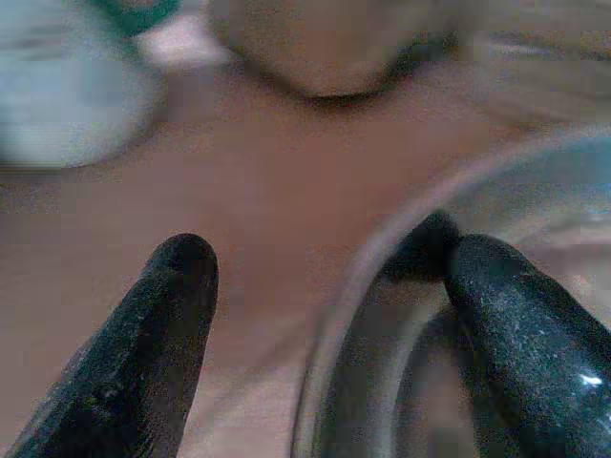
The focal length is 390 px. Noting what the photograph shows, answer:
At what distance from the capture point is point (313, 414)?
0.089 meters

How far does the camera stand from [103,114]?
0.485 ft

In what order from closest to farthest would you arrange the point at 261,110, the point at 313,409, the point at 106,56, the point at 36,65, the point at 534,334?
the point at 534,334 → the point at 313,409 → the point at 36,65 → the point at 106,56 → the point at 261,110

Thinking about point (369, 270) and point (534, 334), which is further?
point (369, 270)

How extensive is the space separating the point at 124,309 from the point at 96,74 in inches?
4.38

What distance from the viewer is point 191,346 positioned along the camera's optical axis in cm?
7.5

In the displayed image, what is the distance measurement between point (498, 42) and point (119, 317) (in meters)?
0.153

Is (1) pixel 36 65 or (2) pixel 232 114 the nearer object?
(1) pixel 36 65

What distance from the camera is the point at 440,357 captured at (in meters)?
0.097

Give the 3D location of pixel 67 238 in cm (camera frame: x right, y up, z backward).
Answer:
(-8.6, -0.4, -13.7)

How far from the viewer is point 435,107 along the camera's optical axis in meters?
0.156

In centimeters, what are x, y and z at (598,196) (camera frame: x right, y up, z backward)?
(8.4, 0.9, -11.0)

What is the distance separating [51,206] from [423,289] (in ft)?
0.454

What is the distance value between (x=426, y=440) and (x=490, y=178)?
68 millimetres

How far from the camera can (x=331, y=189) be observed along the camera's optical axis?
0.139 meters

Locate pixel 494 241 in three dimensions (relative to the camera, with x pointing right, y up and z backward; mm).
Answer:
(43, -3, -88)

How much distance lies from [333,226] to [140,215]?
71 mm

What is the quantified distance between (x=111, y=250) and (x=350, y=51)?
0.107m

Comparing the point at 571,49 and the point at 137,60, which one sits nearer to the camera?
the point at 571,49

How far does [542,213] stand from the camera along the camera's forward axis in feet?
0.368

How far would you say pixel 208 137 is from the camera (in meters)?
0.160

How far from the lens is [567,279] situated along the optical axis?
107mm

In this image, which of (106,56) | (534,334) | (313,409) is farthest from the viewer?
(106,56)
